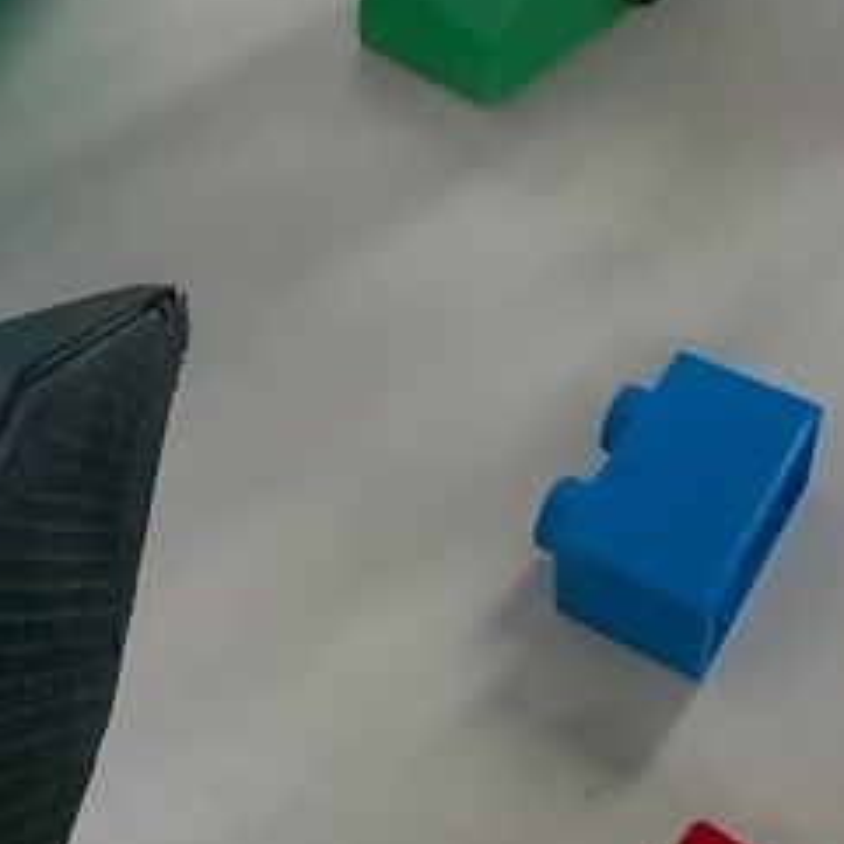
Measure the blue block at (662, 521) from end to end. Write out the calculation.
Physical size ≈ 3.7 cm
Edge pixels: (606, 634), (737, 371)
Apparent size = sqrt((737 - 606)^2 + (634 - 371)^2) = 294 px
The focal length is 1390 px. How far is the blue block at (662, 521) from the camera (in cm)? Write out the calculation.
Distance = focal length * physical size / apparent size = 1390 * 3.7 / 294 = 17.5 cm
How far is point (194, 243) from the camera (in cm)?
21.9
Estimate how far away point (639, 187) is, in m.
0.226
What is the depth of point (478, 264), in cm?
21.5
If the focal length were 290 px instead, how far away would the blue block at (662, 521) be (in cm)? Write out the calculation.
Distance = focal length * physical size / apparent size = 290 * 3.7 / 294 = 3.6 cm
